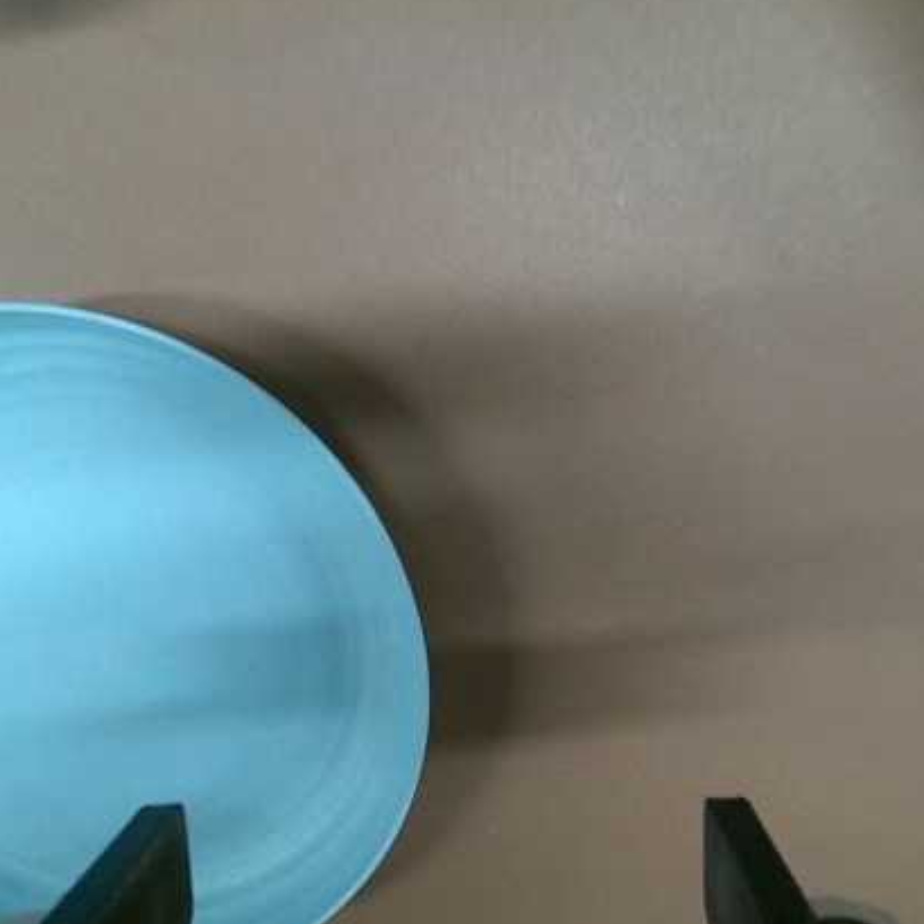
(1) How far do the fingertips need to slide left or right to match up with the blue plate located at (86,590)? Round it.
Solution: 11 centimetres left, approximately.
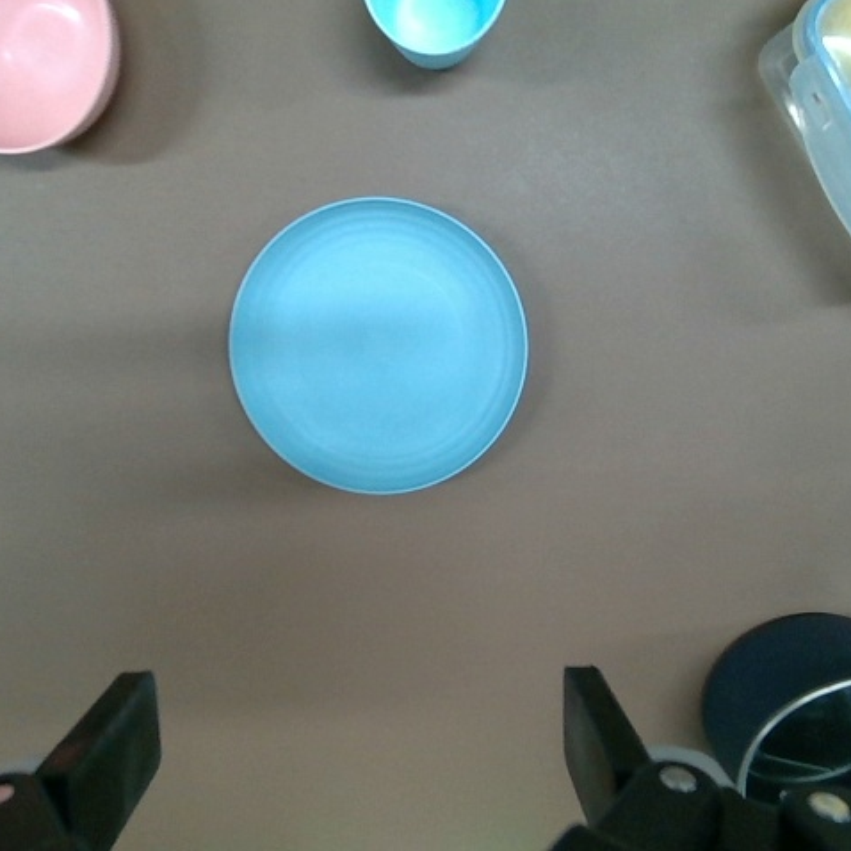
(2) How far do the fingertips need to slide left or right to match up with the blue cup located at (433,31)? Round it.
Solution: 3 centimetres right, approximately.
